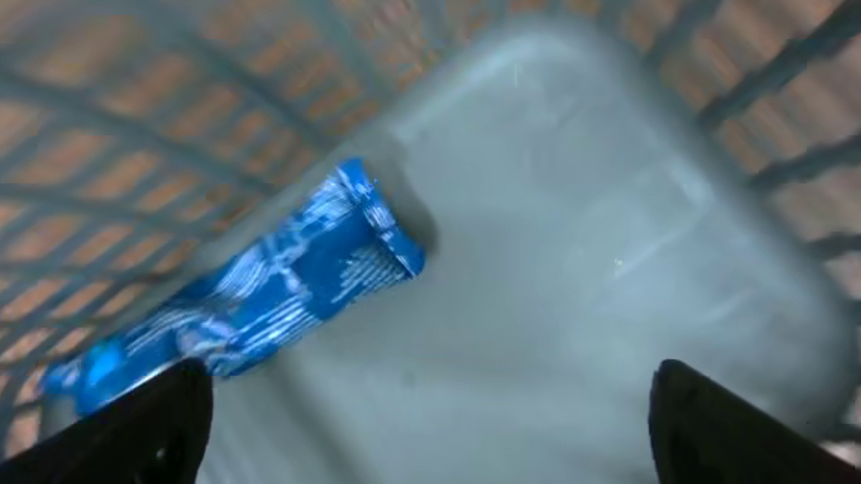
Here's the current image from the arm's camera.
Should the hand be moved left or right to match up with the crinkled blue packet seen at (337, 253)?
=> For the crinkled blue packet seen at (337, 253), it's left.
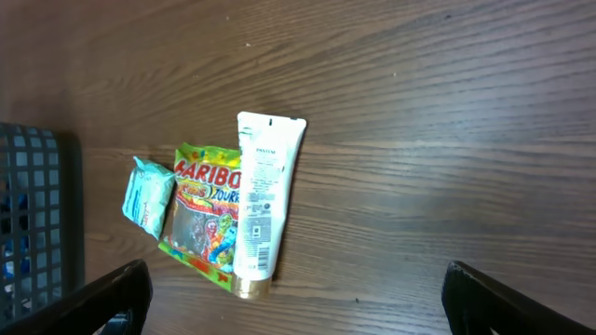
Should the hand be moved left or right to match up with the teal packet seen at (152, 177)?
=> For the teal packet seen at (152, 177), it's left.
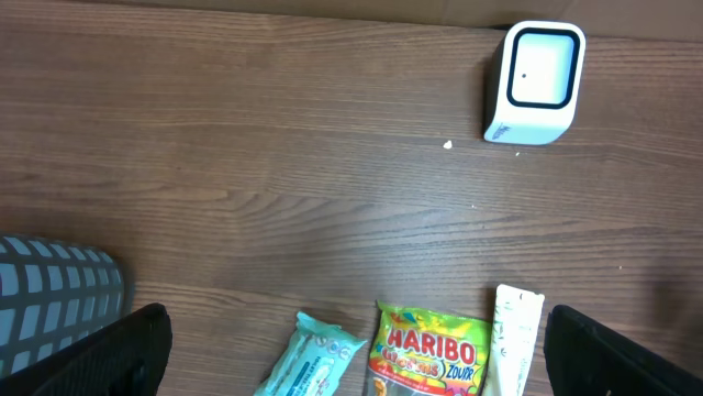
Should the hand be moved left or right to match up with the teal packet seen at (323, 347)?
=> For the teal packet seen at (323, 347), it's left.
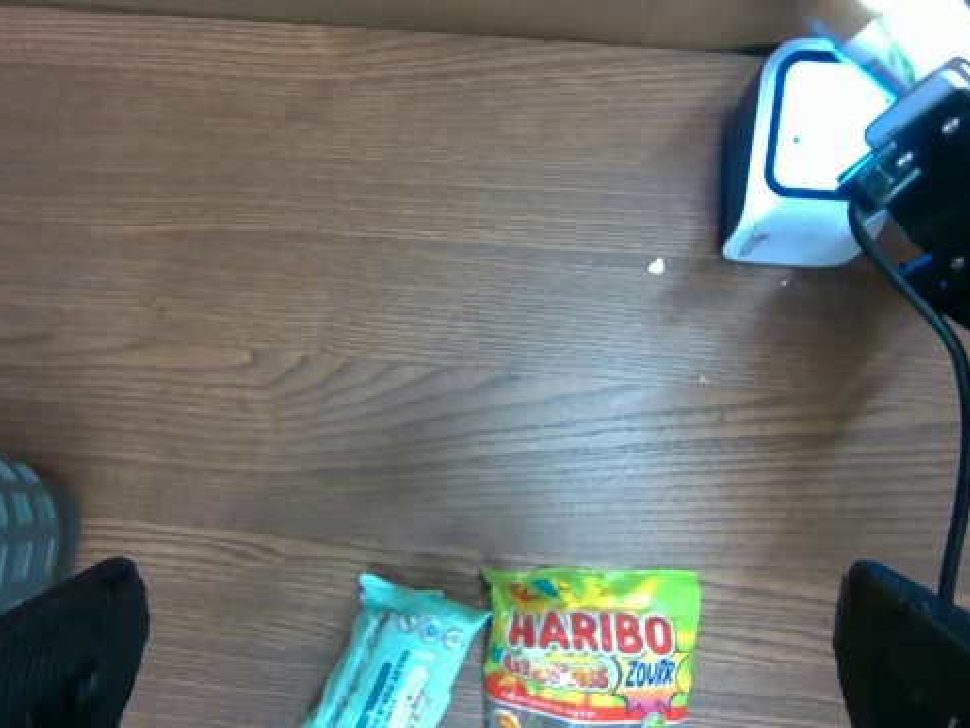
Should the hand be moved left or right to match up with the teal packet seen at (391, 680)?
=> For the teal packet seen at (391, 680), it's left.
